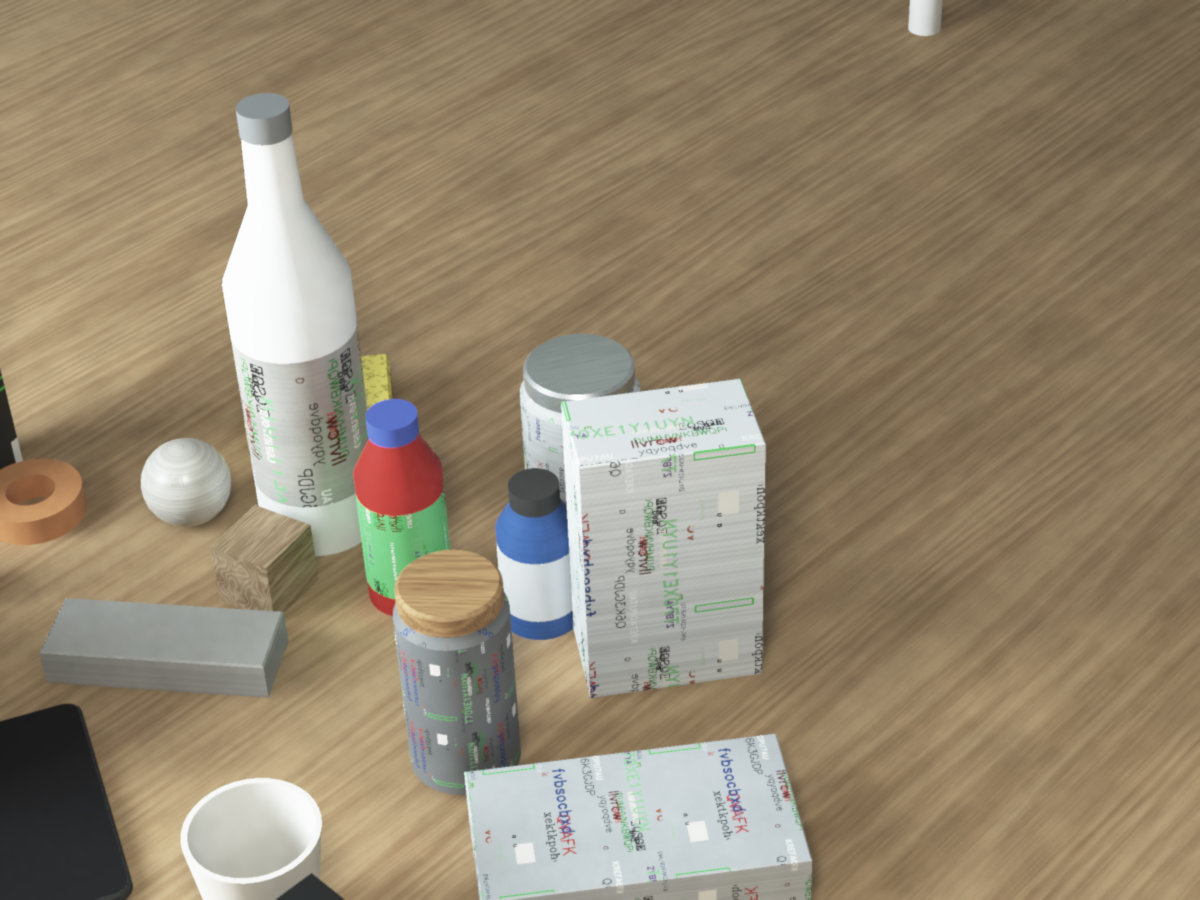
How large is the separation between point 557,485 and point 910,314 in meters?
0.409

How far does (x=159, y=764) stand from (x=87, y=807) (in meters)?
0.052

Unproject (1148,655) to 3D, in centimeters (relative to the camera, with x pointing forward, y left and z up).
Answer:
(131.1, -32.3, -12.1)

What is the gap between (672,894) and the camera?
1.147 m

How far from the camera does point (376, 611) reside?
1364mm

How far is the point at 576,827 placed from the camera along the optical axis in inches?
46.01

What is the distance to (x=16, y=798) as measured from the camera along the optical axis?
1239 millimetres

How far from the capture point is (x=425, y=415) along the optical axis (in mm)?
1521

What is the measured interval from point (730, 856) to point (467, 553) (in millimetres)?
213

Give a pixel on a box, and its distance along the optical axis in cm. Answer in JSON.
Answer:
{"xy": [665, 536], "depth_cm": 123.2}

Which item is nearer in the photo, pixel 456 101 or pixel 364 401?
pixel 364 401

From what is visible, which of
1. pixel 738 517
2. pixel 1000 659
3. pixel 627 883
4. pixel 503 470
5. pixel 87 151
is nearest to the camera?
pixel 627 883

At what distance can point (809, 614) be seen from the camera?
53.10 inches

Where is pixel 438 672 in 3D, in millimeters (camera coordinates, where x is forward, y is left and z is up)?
(1177, 85, -118)

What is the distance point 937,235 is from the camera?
167.8 centimetres

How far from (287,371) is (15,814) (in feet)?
0.975

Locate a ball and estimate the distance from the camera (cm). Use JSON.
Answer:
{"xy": [186, 482], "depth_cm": 139.7}

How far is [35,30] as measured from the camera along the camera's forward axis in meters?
1.995

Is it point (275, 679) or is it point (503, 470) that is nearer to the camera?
point (275, 679)
